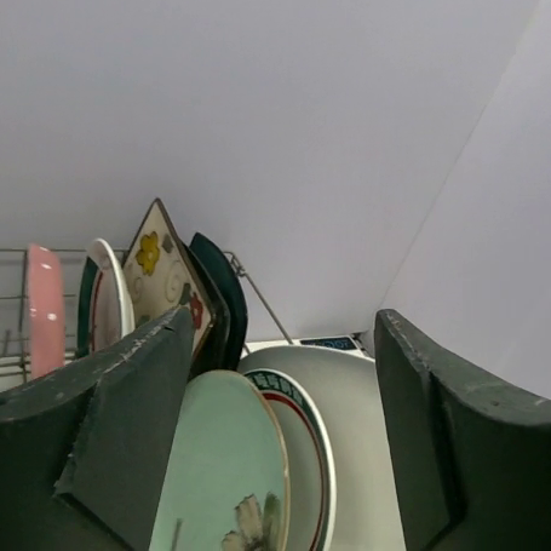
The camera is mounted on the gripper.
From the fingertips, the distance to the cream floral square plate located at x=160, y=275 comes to 391 millimetres.
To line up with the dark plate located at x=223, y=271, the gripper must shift left.
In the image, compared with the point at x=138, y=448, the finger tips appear higher.
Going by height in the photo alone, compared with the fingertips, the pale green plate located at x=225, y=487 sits lower.
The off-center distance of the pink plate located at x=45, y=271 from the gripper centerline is 216 millimetres left.
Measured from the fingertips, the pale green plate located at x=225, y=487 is 291 millimetres away.
